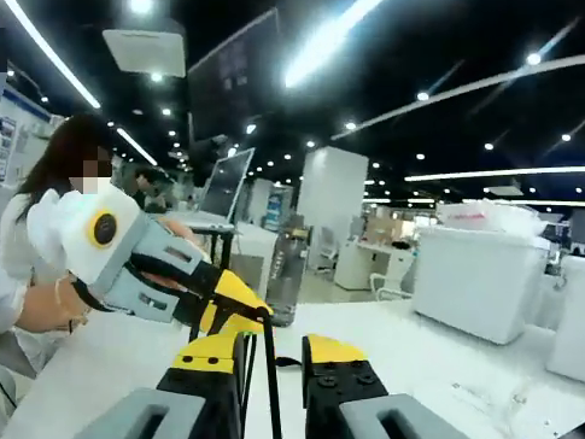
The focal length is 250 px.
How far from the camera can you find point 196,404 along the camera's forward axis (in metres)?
0.052

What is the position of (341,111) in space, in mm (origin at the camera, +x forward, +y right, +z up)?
(4021, 860, 1833)

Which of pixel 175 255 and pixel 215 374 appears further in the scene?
pixel 175 255

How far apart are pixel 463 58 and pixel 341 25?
150.2 cm

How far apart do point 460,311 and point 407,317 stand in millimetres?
171

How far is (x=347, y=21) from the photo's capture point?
1604 mm

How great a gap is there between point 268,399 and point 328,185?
503.7 centimetres

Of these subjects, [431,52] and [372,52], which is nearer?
[431,52]

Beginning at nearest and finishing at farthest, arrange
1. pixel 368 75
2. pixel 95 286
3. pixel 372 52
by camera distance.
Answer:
pixel 95 286 < pixel 372 52 < pixel 368 75

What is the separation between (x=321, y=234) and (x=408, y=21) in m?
3.952

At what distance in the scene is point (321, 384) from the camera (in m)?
0.069

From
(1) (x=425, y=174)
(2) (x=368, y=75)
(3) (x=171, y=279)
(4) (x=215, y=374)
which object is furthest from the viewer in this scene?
(1) (x=425, y=174)

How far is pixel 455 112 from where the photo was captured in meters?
3.048

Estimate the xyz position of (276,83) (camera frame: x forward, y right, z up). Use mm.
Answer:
(664, -42, 393)

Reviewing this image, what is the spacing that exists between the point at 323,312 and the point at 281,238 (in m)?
0.282

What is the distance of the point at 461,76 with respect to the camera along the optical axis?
2222 mm

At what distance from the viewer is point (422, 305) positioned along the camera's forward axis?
2.267 feet

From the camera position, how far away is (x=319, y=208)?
5043 mm

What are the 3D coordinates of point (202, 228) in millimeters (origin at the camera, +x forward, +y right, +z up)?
(694, -257, -27)

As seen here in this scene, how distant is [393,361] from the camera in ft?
1.335

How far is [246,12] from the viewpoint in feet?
6.119

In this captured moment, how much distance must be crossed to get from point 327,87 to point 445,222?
10.820 ft

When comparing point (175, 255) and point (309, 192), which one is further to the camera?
point (309, 192)
